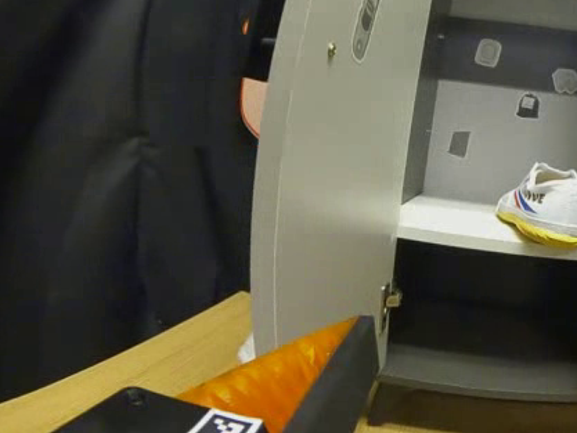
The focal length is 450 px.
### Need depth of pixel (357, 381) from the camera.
Pixel (357, 381) sits about 143mm away.

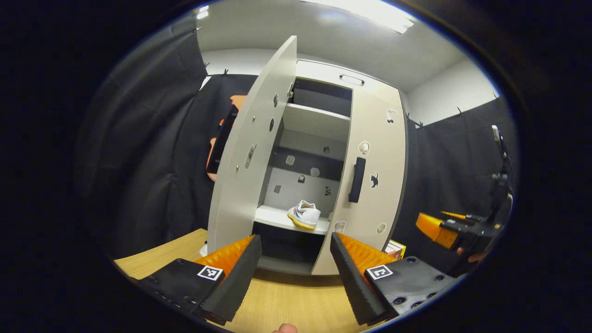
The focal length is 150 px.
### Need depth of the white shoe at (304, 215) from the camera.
The white shoe at (304, 215) sits about 436mm away.

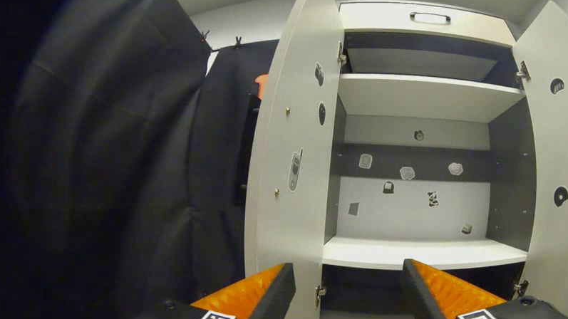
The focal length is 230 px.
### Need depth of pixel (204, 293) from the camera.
Pixel (204, 293) sits about 983mm away.

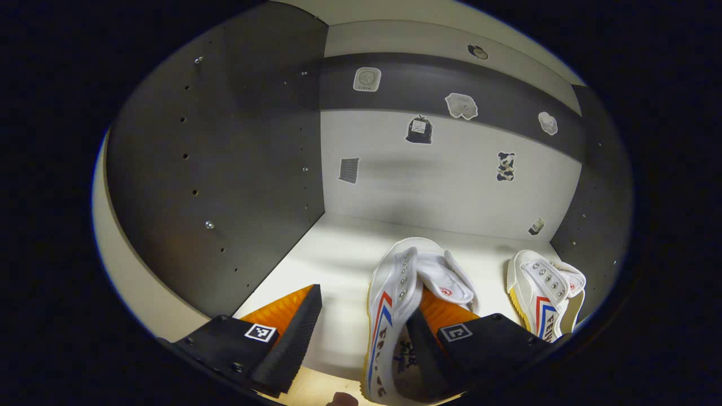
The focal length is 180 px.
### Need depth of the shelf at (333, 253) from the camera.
The shelf at (333, 253) sits about 240mm away.

